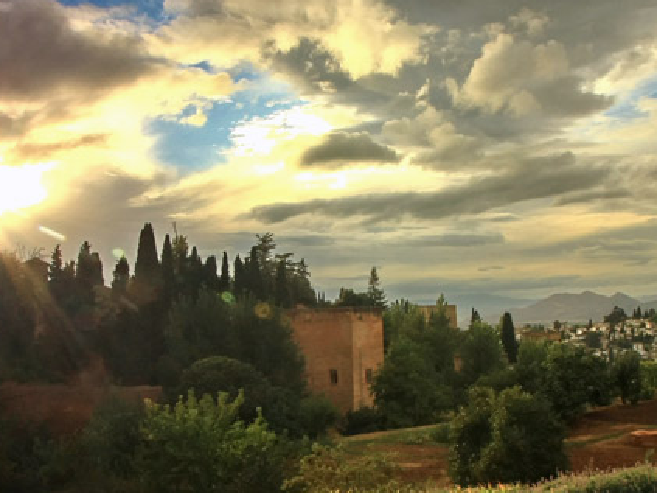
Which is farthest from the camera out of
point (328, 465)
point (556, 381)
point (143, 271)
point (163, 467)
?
point (143, 271)

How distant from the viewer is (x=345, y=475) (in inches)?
554

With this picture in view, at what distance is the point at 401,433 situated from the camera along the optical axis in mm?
23293

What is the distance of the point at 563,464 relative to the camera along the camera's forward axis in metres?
12.9

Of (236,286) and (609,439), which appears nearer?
(609,439)

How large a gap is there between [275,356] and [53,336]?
8.50 meters

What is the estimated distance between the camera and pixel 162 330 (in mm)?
29150

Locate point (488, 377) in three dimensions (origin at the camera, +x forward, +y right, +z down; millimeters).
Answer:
(24315, 5208, 4344)

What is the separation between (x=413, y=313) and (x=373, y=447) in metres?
19.0

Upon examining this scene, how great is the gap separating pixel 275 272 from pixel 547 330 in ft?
109

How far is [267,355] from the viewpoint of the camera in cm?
2614

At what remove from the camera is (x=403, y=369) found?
3024cm

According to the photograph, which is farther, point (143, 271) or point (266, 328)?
point (143, 271)

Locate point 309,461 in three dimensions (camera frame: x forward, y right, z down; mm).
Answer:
(15448, -403, 4579)

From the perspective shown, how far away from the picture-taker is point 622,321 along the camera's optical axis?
79993 mm

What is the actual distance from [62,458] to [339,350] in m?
15.9

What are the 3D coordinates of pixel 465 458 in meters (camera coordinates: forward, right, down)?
(13.44, 2.49, 3.90)

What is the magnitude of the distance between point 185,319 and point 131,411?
8749 mm

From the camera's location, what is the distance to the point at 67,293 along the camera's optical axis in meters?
31.6

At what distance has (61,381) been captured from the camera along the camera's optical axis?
83.1 feet

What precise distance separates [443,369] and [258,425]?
2293 centimetres

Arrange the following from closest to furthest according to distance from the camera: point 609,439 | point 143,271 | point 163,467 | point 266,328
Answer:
1. point 163,467
2. point 609,439
3. point 266,328
4. point 143,271

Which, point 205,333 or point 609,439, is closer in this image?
point 609,439
